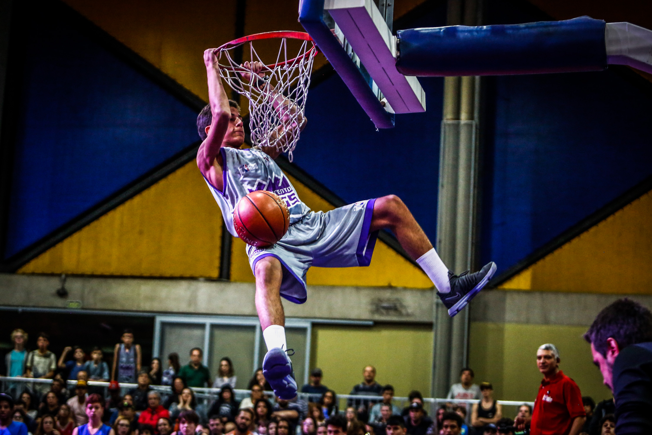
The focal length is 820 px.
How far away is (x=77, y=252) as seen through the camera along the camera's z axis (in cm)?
1587

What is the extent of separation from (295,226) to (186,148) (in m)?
10.1

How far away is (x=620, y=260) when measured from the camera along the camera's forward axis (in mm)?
14320

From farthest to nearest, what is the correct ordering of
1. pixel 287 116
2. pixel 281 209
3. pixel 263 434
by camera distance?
pixel 263 434
pixel 287 116
pixel 281 209

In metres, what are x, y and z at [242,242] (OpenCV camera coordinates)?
(-1.58, 0.48, 15.58)

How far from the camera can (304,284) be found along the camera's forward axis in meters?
6.05

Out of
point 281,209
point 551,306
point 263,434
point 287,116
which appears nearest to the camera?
point 281,209

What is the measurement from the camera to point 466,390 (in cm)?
1248

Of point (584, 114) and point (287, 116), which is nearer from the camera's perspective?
point (287, 116)

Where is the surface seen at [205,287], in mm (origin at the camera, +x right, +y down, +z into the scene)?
(-2256, 1317, 15406)

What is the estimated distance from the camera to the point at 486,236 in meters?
14.8

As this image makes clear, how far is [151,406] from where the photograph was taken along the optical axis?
11.1 metres

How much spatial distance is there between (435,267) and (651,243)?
9333 mm

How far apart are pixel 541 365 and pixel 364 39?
357 cm

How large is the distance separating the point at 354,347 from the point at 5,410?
21.7 feet

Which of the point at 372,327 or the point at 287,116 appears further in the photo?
the point at 372,327

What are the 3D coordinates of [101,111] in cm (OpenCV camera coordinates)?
(-442, -209, 1612)

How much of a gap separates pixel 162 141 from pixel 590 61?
1222 cm

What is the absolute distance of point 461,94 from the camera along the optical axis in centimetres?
1455

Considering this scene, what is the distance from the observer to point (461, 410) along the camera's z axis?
11.3m

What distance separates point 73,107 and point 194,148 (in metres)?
2.64

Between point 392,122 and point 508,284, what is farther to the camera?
point 508,284

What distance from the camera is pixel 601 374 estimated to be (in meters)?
14.2
